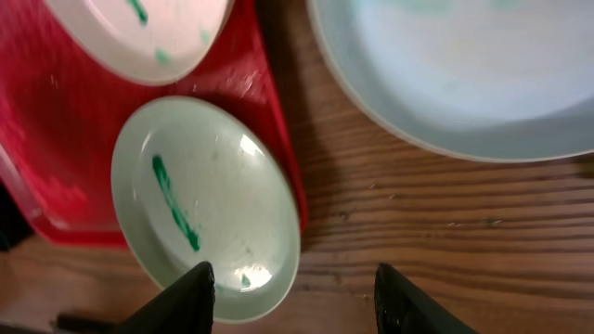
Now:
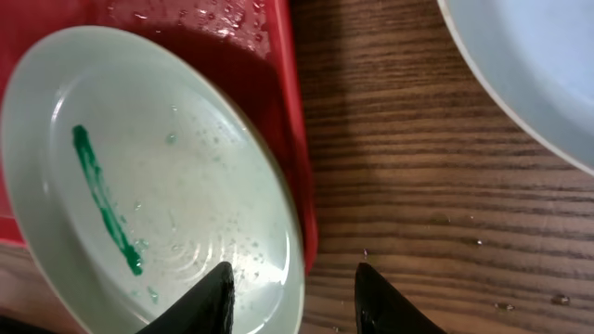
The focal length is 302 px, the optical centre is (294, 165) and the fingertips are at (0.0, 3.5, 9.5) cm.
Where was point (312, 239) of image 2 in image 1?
[303, 207]
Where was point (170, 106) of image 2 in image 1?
[214, 136]
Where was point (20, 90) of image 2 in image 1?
[124, 140]
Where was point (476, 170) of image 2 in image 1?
[389, 153]
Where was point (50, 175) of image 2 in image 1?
[138, 191]
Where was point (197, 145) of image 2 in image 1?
[230, 158]
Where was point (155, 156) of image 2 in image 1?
[205, 168]
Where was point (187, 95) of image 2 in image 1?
[223, 128]
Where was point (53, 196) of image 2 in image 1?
[139, 204]
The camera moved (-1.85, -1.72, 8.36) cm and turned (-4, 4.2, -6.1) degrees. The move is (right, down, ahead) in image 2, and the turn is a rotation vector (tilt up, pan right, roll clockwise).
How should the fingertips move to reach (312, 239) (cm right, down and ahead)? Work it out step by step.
Match in image 1: (303, 207)
Lens distortion: small
Without the rotation = (303, 207) rotated by (4, -4.2, 6.1) degrees = (278, 185)
Shift in y = 185 - 239 = -54 px
Pixels from centre = 185 - 165 = 20 px
Depth = (focal length × move down - pixels from centre × move ahead) / shift = (302 × (-1.72) - 20 × 8.36) / (-54) = (-519.44 - 167.2) / (-54) = -686.64 / (-54) = 12.7 cm
Right of the camera = (x - centre x) × depth / focal length = (312 - 294) × 12.7 / 302 = 0.8 cm
Down from the camera = (y - centre y) × depth / focal length = (239 - 165) × 12.7 / 302 = 3.1 cm
From the fingertips = (right, down, depth) - fingertips = (0.8, 3.1, 12.7) - (0.0, 3.5, 9.5) = (0.8, -0.4, 3.2) cm
Would closing now pinch that exact spot? no
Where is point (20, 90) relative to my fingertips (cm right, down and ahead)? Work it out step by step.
Match in image 1: (124, 140)
Lens distortion: small
Without the rotation = (124, 140) rotated by (4, -4.2, 6.1) degrees = (97, 97)
Shift in x = 97 - 20 = 77 px
Pixels from centre = 97 - 294 = -197 px
Depth = (focal length × move right - pixels from centre × move ahead) / shift = (302 × (-1.85) - (-197) × 8.36) / 77 = (-558.7 - (-1646.92)) / 77 = 1088.22 / 77 = 14.1 cm
Right of the camera = (x - centre x) × depth / focal length = (20 - 294) × 14.1 / 302 = -12.8 cm
Down from the camera = (y - centre y) × depth / focal length = (90 - 165) × 14.1 / 302 = -3.5 cm
From the fingertips = (right, down, depth) - fingertips = (-12.8, -3.5, 14.1) - (0.0, 3.5, 9.5) = (-12.8, -7.0, 4.6) cm
Would closing now pinch that exact spot? no
